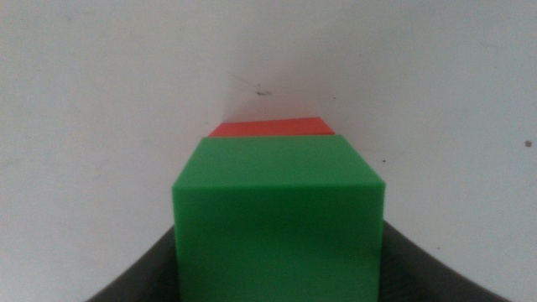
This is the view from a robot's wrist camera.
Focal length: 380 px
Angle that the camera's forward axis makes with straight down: 12°
